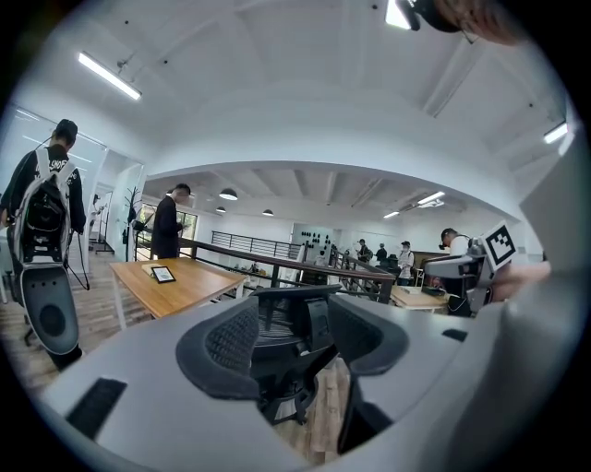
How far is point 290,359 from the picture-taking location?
290 mm

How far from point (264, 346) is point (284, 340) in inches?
2.06

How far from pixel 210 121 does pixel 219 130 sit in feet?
1.571

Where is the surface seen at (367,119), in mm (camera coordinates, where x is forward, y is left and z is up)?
(1384, -945, 1457)

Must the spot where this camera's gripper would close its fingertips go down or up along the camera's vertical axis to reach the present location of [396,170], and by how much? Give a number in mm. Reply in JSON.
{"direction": "up", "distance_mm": 758}

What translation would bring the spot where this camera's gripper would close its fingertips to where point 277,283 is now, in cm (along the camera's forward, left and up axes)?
(143.5, 19.8, -54.8)

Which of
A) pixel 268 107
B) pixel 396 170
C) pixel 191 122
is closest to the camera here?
pixel 396 170

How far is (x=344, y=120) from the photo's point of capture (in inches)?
56.49

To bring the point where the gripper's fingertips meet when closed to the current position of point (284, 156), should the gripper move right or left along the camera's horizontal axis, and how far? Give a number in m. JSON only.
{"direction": "left", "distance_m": 0.116}

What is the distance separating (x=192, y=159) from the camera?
1891 mm

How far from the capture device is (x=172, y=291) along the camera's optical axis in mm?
742

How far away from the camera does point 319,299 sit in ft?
1.124

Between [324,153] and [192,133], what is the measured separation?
2.582 m

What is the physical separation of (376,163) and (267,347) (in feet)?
5.887

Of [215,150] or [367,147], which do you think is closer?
[367,147]

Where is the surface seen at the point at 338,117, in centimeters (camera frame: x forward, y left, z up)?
(145.3, -57.4, 147.8)

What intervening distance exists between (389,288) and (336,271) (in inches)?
25.94

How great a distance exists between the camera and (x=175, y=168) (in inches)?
78.00

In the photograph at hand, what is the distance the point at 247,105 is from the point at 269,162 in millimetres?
1320

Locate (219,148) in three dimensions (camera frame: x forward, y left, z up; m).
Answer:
(1.777, 1.127, 1.257)

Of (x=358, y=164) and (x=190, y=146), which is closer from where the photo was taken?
(x=358, y=164)

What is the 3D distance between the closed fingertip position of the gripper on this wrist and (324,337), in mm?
280

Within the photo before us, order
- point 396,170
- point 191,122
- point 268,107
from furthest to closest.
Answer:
1. point 191,122
2. point 268,107
3. point 396,170

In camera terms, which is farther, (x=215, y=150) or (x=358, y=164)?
(x=215, y=150)

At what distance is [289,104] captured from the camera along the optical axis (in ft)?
5.260

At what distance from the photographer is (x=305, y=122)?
153.2 centimetres

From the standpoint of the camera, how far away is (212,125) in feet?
6.176
